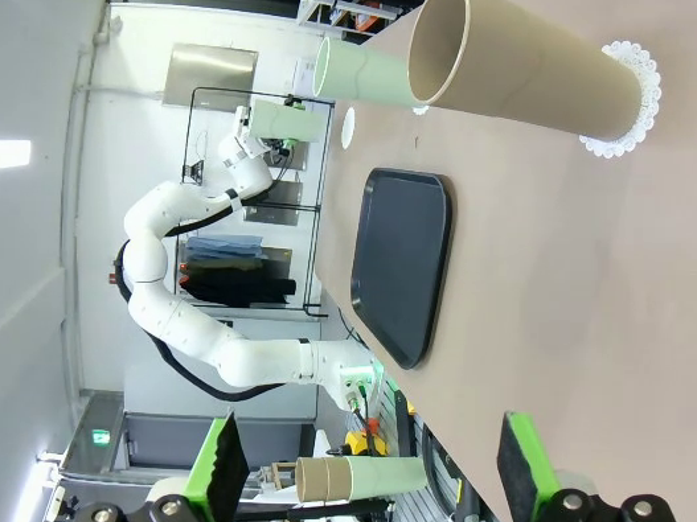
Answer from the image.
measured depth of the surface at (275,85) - 4.54 meters
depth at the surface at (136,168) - 4.30 meters
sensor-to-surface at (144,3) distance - 4.03 meters
